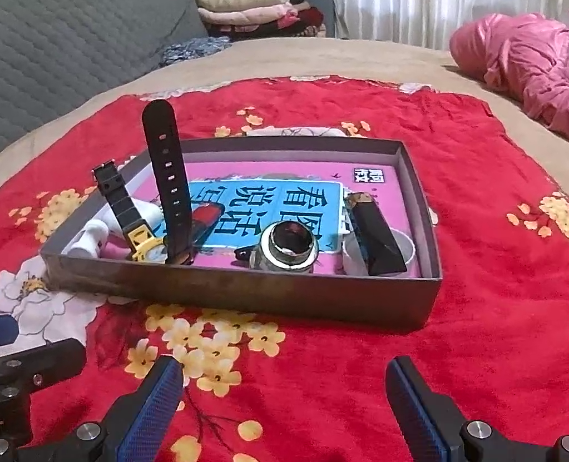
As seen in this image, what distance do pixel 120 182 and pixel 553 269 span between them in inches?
14.48

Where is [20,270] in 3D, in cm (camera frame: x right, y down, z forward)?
(-25.5, 3.0, 25.8)

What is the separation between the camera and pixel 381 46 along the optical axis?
1.37 metres

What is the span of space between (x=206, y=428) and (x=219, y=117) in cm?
45.0

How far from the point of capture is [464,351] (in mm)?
178

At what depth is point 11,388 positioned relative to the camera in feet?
0.26

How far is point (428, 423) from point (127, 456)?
0.250 ft

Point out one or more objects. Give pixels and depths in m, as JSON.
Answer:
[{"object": "round metal jar", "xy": [288, 248], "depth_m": 0.206}, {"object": "shallow grey box", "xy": [249, 287], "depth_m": 0.204}, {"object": "yellow watch", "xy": [143, 237], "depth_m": 0.252}, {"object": "black bar", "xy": [374, 237], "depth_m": 0.201}]

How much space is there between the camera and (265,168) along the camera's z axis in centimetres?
38.2

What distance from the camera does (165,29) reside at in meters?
1.31

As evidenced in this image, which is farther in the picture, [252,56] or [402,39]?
[402,39]

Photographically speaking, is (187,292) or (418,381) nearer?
(418,381)

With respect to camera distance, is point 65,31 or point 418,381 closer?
point 418,381

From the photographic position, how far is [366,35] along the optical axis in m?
2.43

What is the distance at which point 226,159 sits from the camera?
0.41 meters

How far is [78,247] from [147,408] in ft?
0.68

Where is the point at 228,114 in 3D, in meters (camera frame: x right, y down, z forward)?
(-0.086, -0.182, 0.506)

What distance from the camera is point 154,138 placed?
0.534ft
